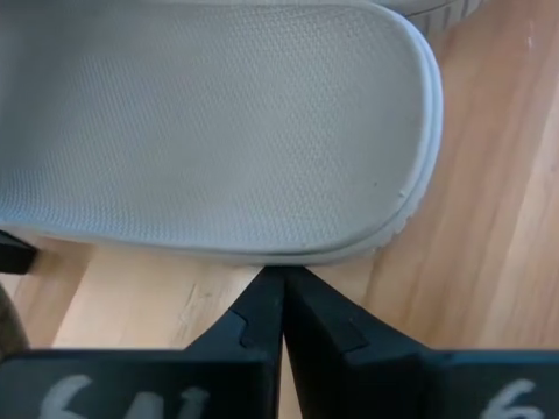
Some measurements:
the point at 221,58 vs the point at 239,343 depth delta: 5.9 cm
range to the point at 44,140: 12.1 cm
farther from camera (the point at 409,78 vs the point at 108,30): The point at 108,30
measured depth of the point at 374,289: 11.8 cm
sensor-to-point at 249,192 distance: 10.7 cm
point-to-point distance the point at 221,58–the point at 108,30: 4.4 cm
